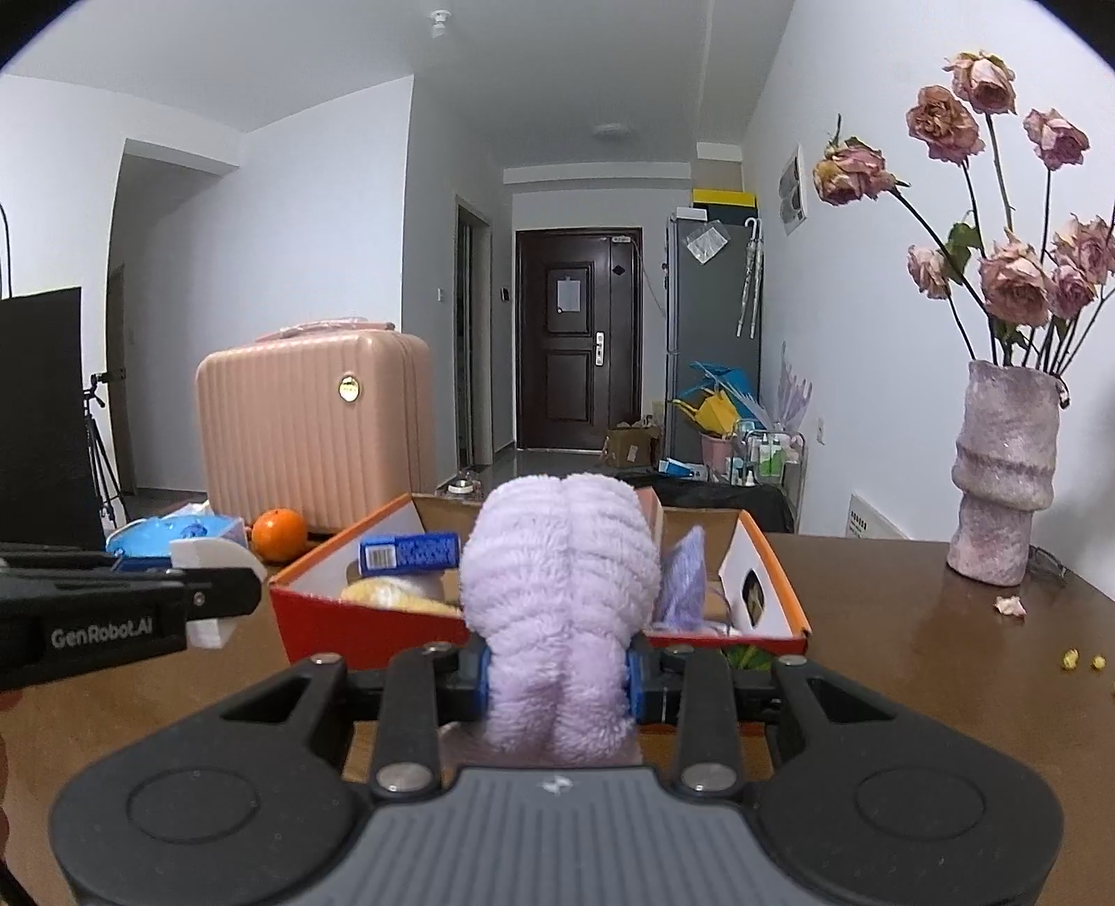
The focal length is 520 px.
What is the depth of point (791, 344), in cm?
210.0
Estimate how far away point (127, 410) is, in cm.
314.8
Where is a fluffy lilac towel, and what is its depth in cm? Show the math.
Location: (562, 579)
Edge pixels: (463, 615), (637, 633)
Size in the image = sqrt((637 - 463)^2 + (633 - 615)^2) = 175 px
Real size ≈ 4.1 cm
Depth = focal length * real size / size in the image = 520 * 4.1 / 175 = 12.2 cm
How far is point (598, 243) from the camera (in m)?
4.266
